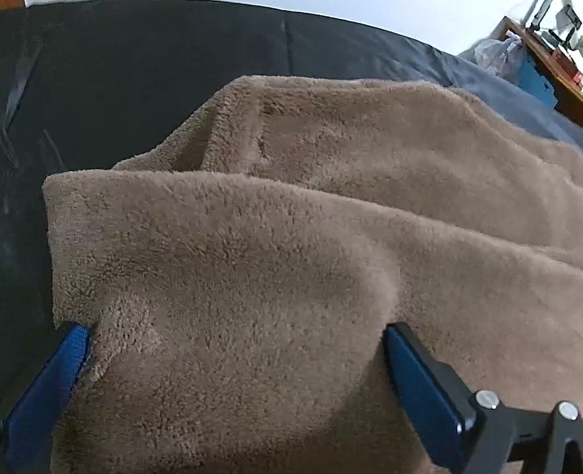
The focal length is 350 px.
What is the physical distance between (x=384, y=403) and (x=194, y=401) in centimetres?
5.6

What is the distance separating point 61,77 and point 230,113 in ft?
0.396

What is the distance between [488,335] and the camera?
110 millimetres

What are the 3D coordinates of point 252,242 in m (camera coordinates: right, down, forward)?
(-0.011, 0.001, 0.095)

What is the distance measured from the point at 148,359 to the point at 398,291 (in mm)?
79

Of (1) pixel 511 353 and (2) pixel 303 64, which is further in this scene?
(2) pixel 303 64

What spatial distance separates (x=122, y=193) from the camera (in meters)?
0.092

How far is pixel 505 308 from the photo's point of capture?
115 millimetres

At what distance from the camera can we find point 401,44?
27.0 centimetres

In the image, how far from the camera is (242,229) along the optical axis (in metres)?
0.095

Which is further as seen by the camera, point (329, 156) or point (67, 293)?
point (329, 156)

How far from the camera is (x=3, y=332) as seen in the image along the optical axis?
0.309 feet

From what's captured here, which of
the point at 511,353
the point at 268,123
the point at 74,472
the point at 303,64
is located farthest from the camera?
the point at 303,64

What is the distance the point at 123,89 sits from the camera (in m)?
0.159

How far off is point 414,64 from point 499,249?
0.202 meters

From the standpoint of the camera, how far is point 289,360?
0.090 meters

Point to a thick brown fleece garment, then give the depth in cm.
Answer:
(295, 246), 9.8 cm

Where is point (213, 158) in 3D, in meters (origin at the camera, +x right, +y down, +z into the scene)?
(-0.028, -0.029, 0.122)
